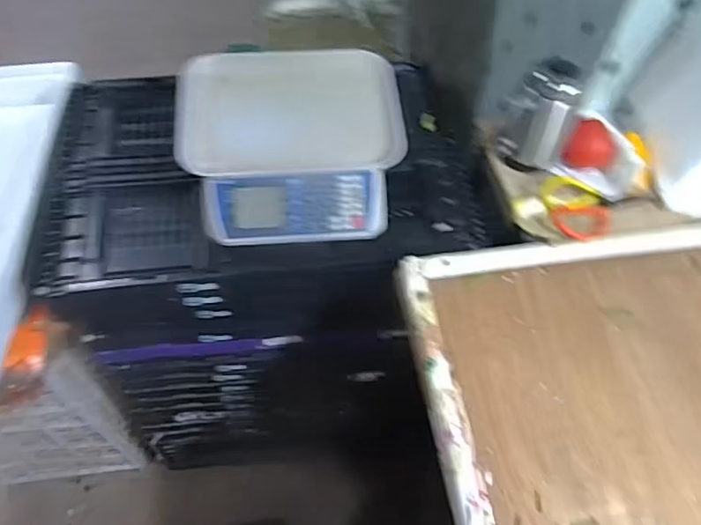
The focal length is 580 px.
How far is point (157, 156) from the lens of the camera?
2.857ft

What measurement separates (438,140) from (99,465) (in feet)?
3.24

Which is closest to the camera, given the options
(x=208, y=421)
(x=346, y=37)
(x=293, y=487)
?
(x=208, y=421)

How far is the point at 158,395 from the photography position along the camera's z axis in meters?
1.02

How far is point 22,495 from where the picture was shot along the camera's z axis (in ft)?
4.25

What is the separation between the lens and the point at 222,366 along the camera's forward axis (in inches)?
38.62

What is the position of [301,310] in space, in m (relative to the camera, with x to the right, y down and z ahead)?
(-0.079, 0.077, 0.937)

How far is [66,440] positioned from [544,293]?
3.249 feet

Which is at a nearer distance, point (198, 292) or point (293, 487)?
point (198, 292)

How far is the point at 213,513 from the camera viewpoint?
4.277ft

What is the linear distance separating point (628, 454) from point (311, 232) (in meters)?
0.45

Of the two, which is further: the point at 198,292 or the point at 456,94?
the point at 456,94

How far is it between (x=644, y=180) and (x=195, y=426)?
2.969 feet

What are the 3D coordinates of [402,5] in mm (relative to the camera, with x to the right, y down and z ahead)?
(150, -743, 1682)

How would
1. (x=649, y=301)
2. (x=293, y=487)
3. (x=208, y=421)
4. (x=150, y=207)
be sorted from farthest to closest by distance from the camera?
(x=293, y=487) → (x=208, y=421) → (x=150, y=207) → (x=649, y=301)

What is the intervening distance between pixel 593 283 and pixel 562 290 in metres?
0.04

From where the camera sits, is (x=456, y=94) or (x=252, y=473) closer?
(x=252, y=473)

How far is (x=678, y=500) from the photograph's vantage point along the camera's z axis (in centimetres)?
61.6

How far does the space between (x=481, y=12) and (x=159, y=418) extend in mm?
1166

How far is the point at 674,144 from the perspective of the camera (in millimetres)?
811

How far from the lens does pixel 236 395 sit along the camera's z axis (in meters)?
1.06

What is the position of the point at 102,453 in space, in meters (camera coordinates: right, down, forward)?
(-0.522, 0.402, 1.227)

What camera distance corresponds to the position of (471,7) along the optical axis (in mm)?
1433
